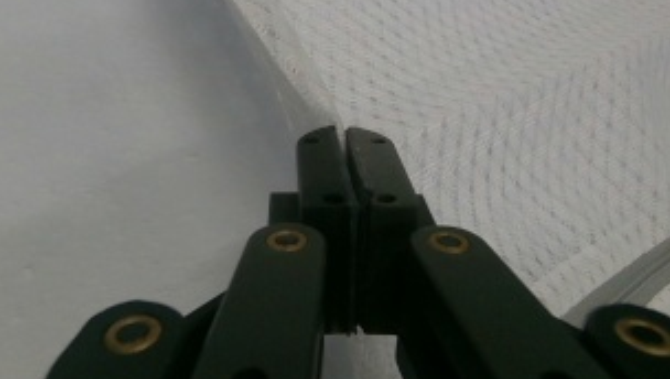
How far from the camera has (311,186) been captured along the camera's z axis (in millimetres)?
88

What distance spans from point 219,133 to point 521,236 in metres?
0.09

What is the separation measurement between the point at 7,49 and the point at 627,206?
0.646 feet

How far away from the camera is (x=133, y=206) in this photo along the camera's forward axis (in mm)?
116

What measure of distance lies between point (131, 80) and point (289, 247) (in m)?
0.08

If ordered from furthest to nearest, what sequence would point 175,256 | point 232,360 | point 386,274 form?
point 175,256 > point 386,274 > point 232,360

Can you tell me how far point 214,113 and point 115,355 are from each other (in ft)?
0.28

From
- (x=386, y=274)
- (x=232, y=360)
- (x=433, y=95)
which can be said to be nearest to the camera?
(x=232, y=360)

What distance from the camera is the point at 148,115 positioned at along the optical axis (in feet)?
0.41

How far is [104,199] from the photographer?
11.4 centimetres

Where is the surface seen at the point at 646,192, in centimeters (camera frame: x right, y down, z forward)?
(11.0, 0.1, 17.4)

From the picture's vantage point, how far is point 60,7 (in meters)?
0.13

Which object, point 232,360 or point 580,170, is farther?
point 580,170

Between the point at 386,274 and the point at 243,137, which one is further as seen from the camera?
the point at 243,137

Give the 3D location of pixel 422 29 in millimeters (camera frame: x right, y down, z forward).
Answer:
(30, -55, 166)

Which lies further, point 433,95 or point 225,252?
point 433,95

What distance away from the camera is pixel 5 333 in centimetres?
9.8

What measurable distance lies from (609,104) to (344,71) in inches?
4.18

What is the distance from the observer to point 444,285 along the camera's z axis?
0.224 feet

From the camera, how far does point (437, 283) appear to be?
69 millimetres

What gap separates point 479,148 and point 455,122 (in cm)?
1.1

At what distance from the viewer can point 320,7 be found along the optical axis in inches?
6.14

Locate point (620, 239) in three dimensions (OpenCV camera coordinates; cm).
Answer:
(9.2, 1.6, 15.9)
